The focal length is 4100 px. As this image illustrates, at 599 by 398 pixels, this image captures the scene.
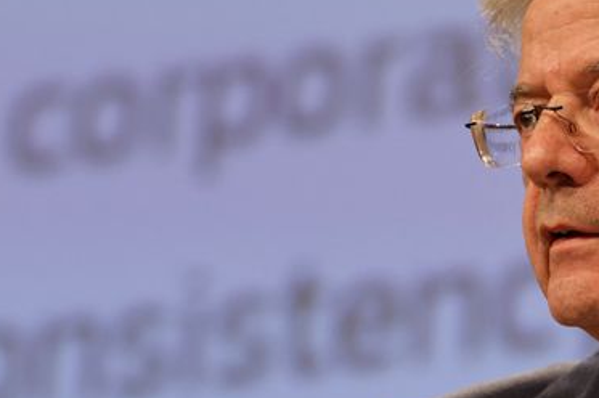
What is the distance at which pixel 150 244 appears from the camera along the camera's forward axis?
7820 mm

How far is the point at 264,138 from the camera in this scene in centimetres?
776

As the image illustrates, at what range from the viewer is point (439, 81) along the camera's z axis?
7475 mm

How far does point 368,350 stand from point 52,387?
77 cm

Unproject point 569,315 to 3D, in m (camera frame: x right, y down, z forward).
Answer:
(0.32, 0.14, 4.94)

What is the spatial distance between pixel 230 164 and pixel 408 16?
1.55ft

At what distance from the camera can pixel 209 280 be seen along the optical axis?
7.67 meters

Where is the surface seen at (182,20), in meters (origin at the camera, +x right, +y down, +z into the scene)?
(-0.23, -0.35, 8.02)

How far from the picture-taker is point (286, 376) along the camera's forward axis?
24.1 feet

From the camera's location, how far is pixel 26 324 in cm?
791

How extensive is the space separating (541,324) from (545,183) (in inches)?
78.1

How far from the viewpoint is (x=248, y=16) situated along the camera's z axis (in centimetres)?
790

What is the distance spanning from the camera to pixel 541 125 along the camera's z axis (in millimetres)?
5161

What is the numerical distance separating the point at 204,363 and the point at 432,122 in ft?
1.99

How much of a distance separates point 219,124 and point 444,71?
54cm

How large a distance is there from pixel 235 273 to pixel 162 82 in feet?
1.63

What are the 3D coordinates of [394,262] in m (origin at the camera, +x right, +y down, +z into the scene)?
(0.17, 0.11, 7.39)

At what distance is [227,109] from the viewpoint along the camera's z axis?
7.80 m
